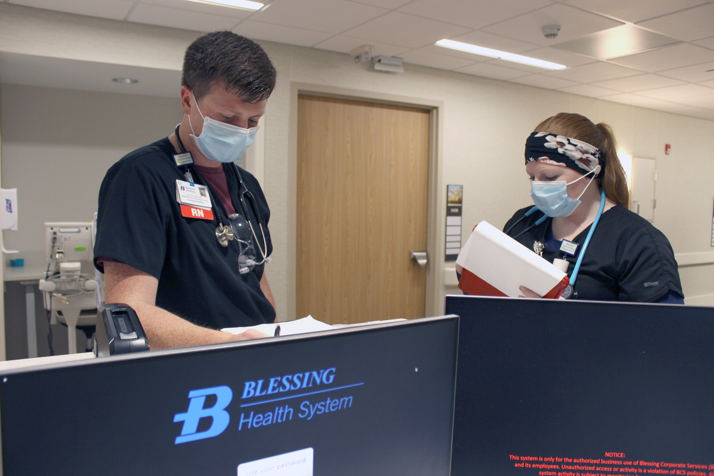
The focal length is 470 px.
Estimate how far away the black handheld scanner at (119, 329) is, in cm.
65.6
